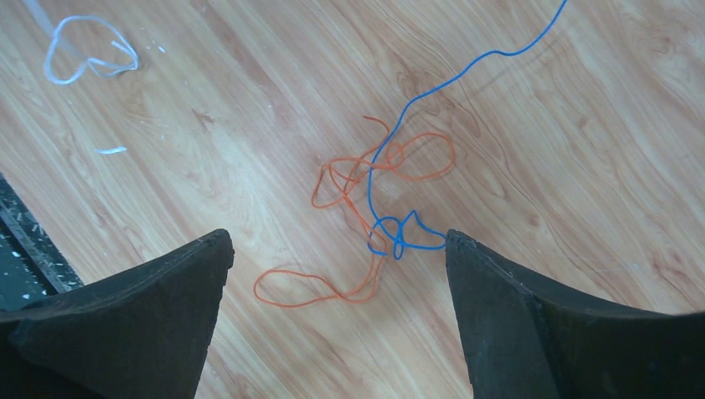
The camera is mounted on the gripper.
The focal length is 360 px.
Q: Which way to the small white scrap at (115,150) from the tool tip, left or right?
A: left
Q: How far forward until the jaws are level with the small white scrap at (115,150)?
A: approx. 166 millimeters
